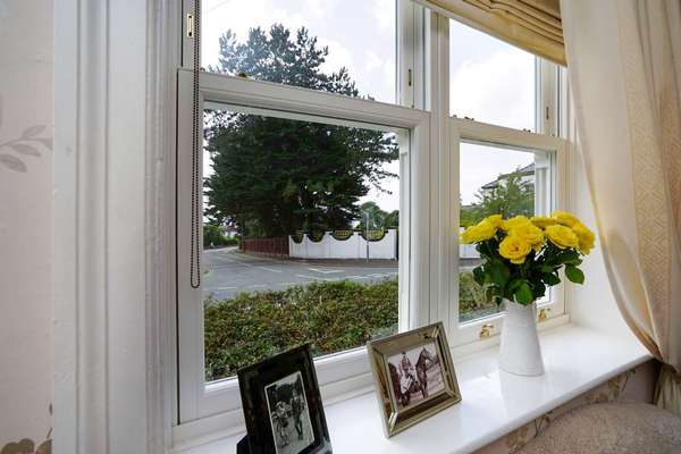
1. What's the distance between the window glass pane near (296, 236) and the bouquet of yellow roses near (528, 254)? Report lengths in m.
That's roughly 0.516 meters.
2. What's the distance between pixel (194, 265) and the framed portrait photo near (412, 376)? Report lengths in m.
That's roughly 0.460 meters.
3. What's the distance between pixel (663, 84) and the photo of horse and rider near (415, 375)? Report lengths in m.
That's roughly 0.964 meters.
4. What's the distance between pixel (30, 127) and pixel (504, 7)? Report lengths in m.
That's roughly 0.980 meters.
